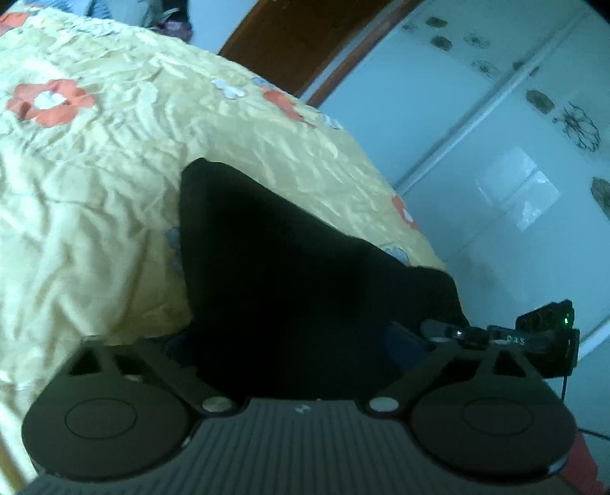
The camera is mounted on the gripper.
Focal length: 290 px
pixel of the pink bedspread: Not in view
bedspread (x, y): (95, 197)
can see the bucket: No
